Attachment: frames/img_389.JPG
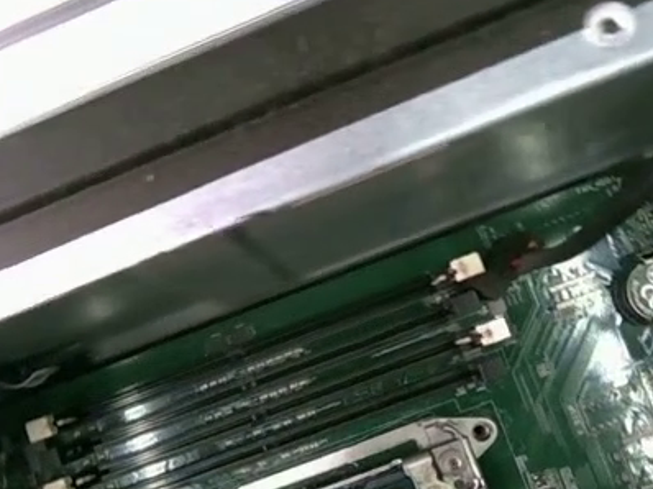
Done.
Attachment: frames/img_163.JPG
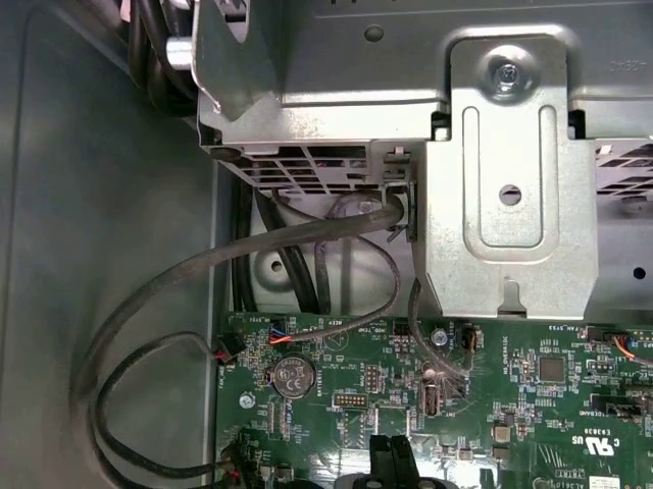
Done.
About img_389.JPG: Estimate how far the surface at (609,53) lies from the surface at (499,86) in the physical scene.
1.1 cm.
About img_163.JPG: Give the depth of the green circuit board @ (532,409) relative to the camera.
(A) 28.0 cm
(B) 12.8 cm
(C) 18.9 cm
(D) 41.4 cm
(C)
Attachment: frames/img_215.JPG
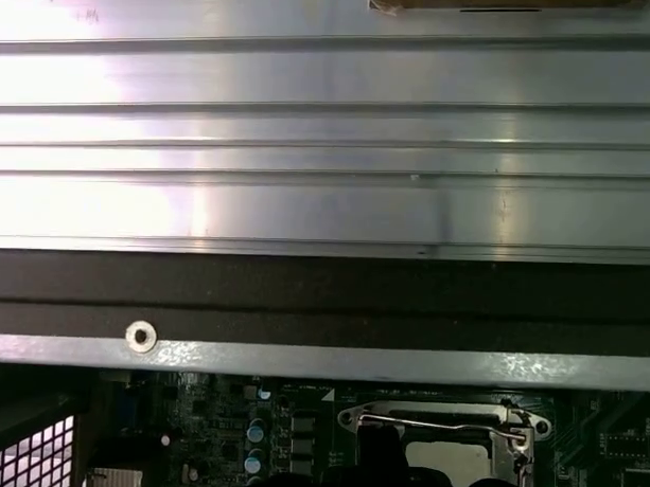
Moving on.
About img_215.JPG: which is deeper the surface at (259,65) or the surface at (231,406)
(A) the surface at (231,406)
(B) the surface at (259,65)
(B)
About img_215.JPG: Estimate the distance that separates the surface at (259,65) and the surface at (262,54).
0.7 cm.
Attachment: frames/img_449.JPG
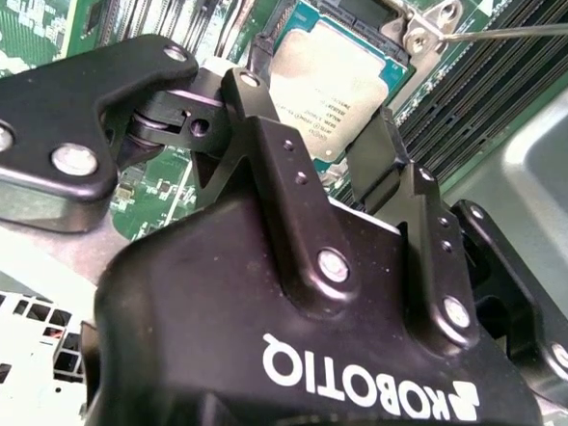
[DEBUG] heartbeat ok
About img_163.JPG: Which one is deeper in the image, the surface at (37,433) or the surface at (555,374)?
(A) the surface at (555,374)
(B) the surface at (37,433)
(A)
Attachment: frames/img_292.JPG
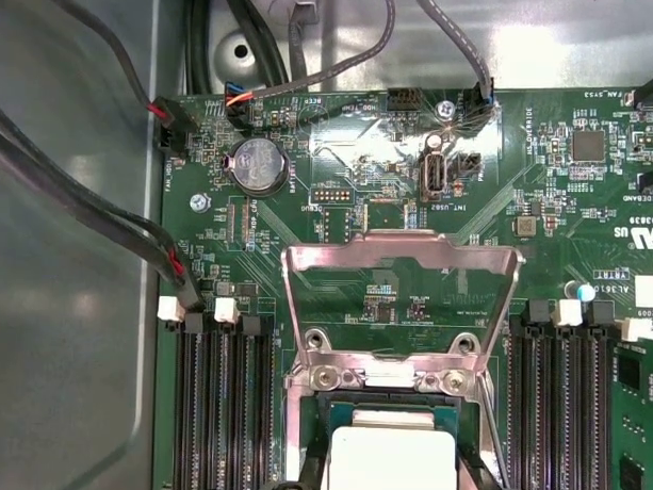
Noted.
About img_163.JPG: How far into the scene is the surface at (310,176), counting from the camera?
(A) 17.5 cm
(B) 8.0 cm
(A)
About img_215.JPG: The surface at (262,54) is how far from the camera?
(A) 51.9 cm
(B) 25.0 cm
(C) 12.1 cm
(B)
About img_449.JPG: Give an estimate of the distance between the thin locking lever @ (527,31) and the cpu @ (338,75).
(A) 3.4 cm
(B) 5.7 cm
(B)
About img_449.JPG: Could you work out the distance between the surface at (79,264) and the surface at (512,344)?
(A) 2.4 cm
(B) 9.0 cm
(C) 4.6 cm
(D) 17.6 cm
(B)
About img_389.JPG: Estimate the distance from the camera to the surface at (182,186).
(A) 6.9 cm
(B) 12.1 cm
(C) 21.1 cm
(A)
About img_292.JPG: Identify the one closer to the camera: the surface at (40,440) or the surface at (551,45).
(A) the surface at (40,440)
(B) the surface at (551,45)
(A)
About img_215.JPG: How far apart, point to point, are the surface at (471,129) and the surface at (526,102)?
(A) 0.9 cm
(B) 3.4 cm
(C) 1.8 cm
(B)
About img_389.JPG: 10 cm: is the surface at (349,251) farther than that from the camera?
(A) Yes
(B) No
(A)
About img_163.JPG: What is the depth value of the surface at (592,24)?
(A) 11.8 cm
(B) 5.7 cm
(A)
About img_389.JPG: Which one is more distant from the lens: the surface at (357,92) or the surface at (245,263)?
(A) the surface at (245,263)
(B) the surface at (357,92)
(A)
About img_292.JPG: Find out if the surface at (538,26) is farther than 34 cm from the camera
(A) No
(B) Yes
(A)
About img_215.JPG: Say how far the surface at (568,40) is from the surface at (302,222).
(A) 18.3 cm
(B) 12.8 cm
(A)
